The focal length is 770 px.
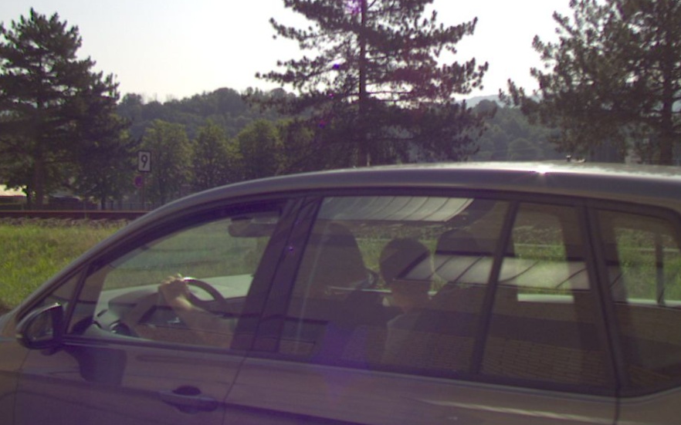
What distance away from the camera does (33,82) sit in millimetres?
42815

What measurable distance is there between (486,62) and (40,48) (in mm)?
29086

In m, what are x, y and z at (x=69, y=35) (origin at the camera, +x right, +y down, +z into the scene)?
(-16.51, -10.50, 45.78)

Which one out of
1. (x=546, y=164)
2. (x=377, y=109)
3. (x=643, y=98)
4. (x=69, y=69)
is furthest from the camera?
(x=69, y=69)

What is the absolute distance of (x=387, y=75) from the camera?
27484mm

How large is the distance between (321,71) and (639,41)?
12098 mm

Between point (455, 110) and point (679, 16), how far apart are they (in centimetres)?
1106

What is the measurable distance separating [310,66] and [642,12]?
12.1m

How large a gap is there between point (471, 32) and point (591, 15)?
6861mm

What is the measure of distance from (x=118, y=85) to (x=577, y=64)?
3062cm

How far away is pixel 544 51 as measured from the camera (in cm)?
2327

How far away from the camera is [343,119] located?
29.0 meters

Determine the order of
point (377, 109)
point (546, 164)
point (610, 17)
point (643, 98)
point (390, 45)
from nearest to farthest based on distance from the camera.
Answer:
1. point (546, 164)
2. point (643, 98)
3. point (610, 17)
4. point (390, 45)
5. point (377, 109)

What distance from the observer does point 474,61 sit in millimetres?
31156

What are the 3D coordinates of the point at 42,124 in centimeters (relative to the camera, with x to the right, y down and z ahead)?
(-1612, -463, 4072)

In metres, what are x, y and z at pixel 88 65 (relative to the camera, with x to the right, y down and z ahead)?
(-14.59, -8.29, 43.53)

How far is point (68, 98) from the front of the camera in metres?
41.4

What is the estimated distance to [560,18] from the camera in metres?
23.5

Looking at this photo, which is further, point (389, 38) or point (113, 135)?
point (113, 135)

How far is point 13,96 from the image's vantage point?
41.8 metres

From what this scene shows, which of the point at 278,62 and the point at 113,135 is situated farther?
the point at 113,135

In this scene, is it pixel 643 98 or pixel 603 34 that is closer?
pixel 643 98

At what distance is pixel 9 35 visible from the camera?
44591 mm
